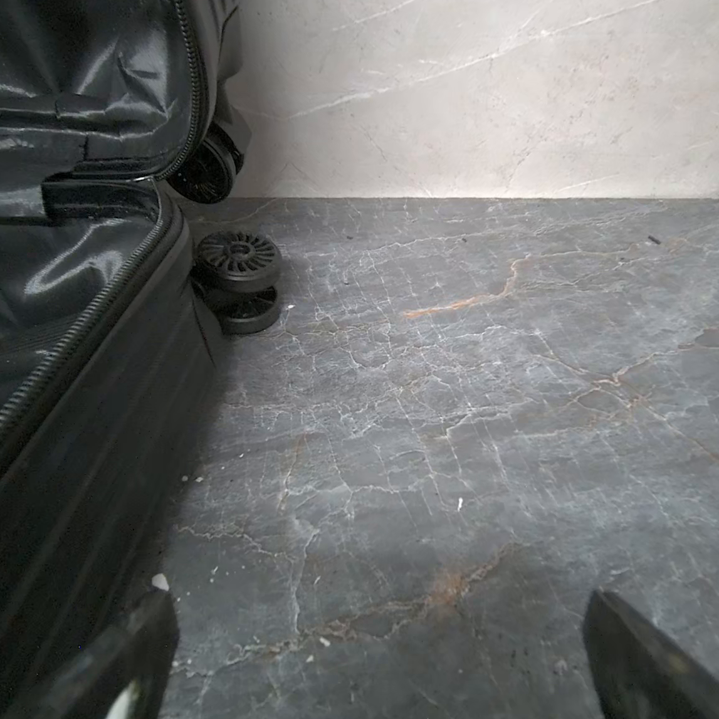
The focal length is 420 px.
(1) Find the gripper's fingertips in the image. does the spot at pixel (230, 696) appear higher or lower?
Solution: Lower
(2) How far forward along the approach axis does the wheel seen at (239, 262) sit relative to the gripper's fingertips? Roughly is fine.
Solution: 20 centimetres
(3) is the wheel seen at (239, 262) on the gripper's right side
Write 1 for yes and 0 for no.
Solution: 0
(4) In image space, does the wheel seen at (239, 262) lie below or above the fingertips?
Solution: Above
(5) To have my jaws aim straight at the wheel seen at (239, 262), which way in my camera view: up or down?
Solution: Up
